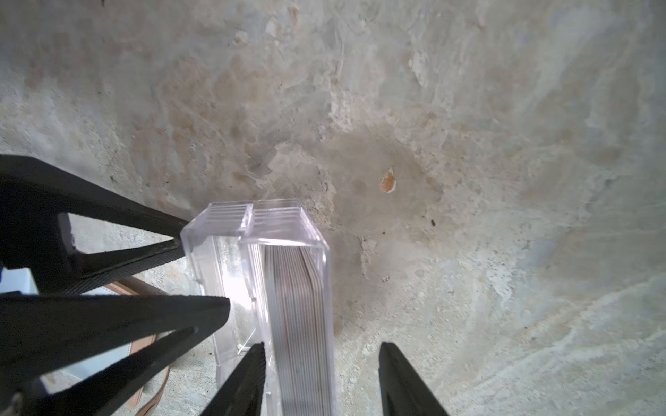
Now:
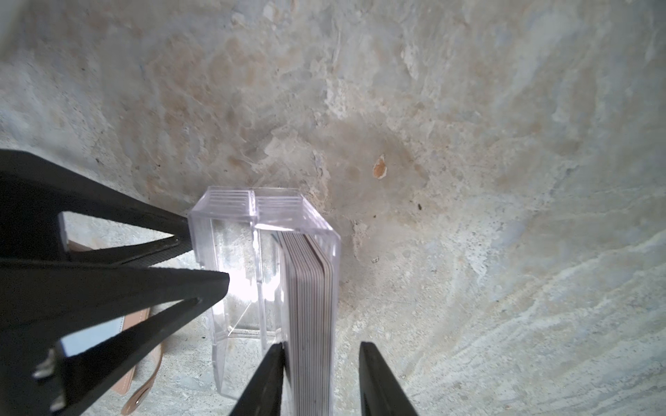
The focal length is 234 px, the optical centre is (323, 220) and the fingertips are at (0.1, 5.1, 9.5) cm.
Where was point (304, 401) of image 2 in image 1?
out of view
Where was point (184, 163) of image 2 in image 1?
[191, 179]
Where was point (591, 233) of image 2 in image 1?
[639, 253]
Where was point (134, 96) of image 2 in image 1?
[144, 116]
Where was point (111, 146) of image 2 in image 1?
[124, 164]
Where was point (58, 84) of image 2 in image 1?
[77, 107]
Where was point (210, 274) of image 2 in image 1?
[207, 300]
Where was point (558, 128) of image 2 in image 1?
[593, 135]
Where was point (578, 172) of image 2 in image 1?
[619, 184]
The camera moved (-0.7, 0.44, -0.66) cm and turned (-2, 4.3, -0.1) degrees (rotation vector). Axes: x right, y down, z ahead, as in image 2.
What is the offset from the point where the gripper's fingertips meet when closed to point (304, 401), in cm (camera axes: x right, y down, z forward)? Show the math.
Same point in image 1: out of view, so can't triangulate
Depth by eye ~ 8.9 cm
Right of the camera ~ -0.7 cm
Down from the camera ~ 6.4 cm
Offset = (right, down, depth) - fingertips = (-0.7, 6.4, 8.9) - (0.1, 5.1, 9.5) = (-0.8, 1.3, -0.6) cm
If I closed now, would that point be between the fingertips? yes
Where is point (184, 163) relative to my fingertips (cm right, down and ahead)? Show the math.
Same point in image 1: (191, 179)
Lens distortion: small
Without the rotation = (191, 179) rotated by (2, -4.3, 0.1) degrees = (166, 168)
Parallax in x = 166 - 184 = -18 px
Pixels from centre = 166 - 323 = -157 px
Depth = (focal length * move right - pixels from centre * move ahead) / parallax = (234 * (-0.7) - (-157) * (-0.66)) / (-18) = (-163.8 - 103.62) / (-18) = -267.42 / (-18) = 14.9 cm
Right of the camera ~ -8.8 cm
Down from the camera ~ -3.4 cm
Offset = (right, down, depth) - fingertips = (-8.8, -3.4, 14.9) - (0.1, 5.1, 9.5) = (-8.9, -8.5, 5.4) cm
If I closed now, would that point be between the fingertips? no
